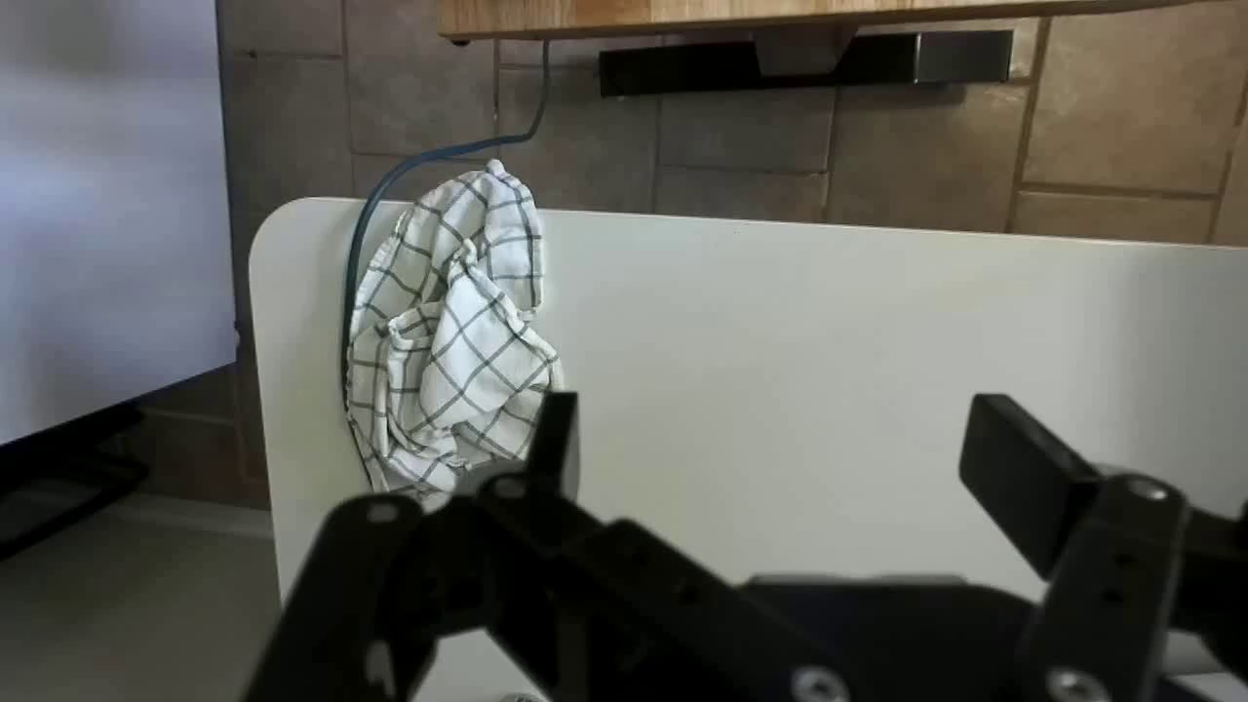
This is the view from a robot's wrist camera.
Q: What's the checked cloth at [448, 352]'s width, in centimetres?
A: 17.0 cm.
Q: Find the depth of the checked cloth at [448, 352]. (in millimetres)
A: 603 mm.
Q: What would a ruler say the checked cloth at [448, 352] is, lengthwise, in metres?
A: 0.265 m.
